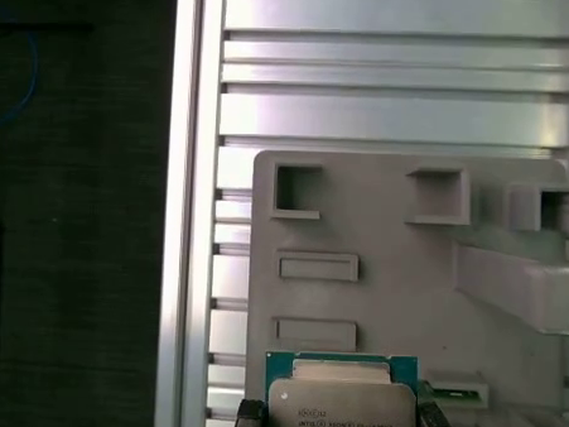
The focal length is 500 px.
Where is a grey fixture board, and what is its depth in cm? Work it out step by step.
Pixel: (362, 234)
Endpoints: (423, 371), (430, 158)
Span in pixels = √((430 - 423)² + (371 - 158)²) = 213 px
True span ≈ 14.7 cm
Distance = focal length · true span / span in pixels = 500 · 14.7 / 213 = 34.5 cm
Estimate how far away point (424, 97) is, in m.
0.36
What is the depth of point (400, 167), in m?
0.35
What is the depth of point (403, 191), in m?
0.35
